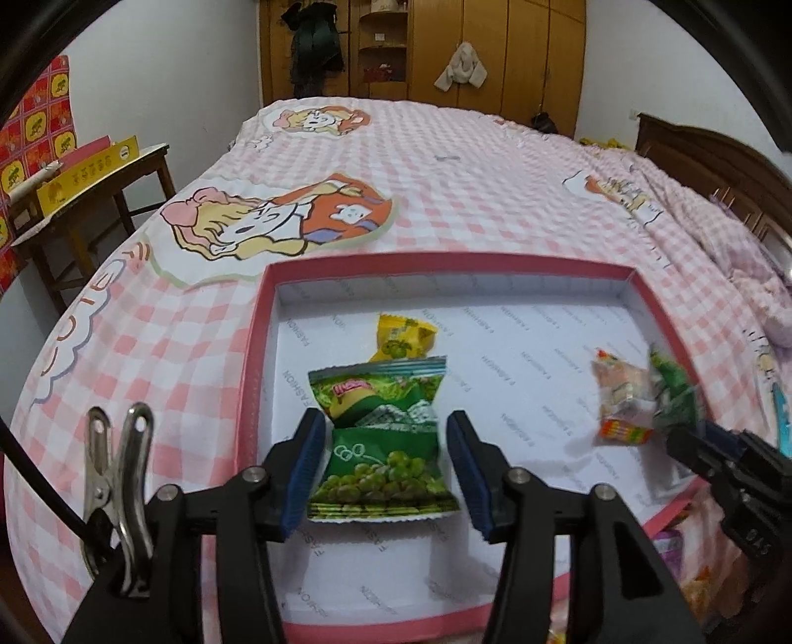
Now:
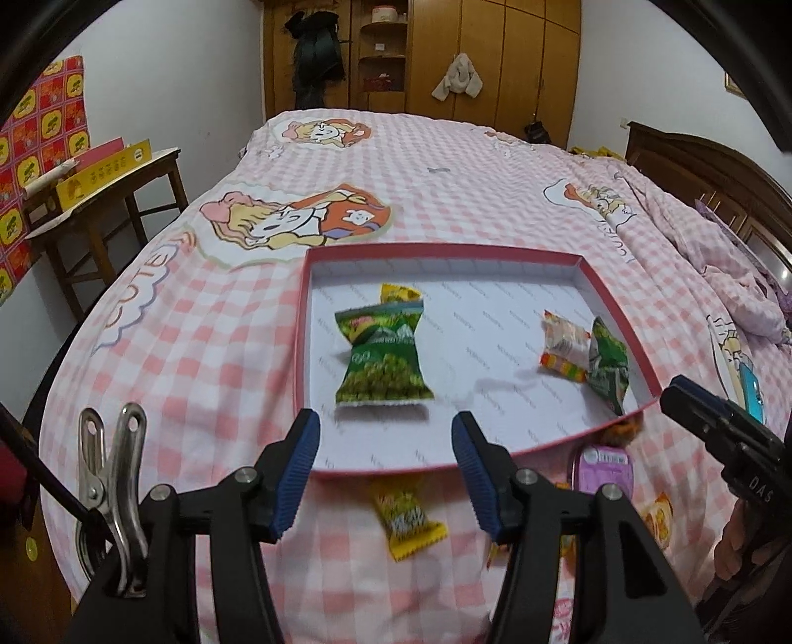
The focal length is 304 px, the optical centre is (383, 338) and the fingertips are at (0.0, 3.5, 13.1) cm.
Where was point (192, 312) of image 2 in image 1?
[132, 354]
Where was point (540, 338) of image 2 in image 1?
[593, 388]
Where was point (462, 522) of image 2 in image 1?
out of view
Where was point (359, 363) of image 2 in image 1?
[347, 460]
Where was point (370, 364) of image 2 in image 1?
[365, 465]
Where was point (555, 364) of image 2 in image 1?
[616, 432]
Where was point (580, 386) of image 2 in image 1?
[638, 451]
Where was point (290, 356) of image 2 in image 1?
[239, 434]
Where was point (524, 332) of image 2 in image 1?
[575, 381]
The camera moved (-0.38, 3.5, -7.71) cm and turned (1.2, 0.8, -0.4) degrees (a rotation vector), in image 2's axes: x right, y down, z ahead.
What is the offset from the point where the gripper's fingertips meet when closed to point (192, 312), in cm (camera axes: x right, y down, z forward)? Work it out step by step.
Match in image 1: (132, 354)
Lens distortion: too large to triangulate
Depth by eye ≈ 22.5 cm
Right of the camera ≈ -16.6 cm
Down from the camera ≈ -2.3 cm
Offset = (right, down, depth) - fingertips = (-16.6, -2.3, 22.5) - (0.0, 3.5, 13.1) = (-16.6, -5.8, 9.4) cm
Between the fingers? no
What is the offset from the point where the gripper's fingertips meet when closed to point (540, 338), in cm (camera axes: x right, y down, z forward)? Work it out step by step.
Match in image 1: (593, 388)
Lens distortion: too large to triangulate
Depth by eye ≈ 23.2 cm
Right of the camera ≈ 13.3 cm
Down from the camera ≈ 0.0 cm
Offset = (right, down, depth) - fingertips = (13.3, 0.0, 23.2) - (0.0, 3.5, 13.1) = (13.3, -3.5, 10.1) cm
Between the fingers? no
